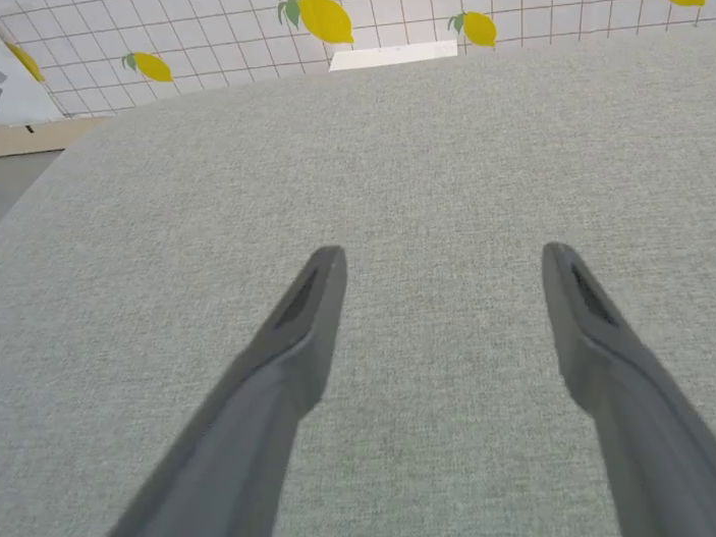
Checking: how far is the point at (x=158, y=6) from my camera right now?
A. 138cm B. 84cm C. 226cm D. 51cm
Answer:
B. 84cm
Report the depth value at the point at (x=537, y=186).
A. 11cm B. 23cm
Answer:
B. 23cm
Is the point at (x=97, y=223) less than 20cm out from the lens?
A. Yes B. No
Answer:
B. No
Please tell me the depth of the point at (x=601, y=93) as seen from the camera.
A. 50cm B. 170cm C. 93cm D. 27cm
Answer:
D. 27cm
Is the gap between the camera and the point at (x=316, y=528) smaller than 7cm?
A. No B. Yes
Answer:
A. No
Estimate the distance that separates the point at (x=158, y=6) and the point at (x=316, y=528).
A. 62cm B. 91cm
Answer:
B. 91cm
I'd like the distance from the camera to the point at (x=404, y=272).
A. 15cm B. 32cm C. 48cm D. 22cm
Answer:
D. 22cm
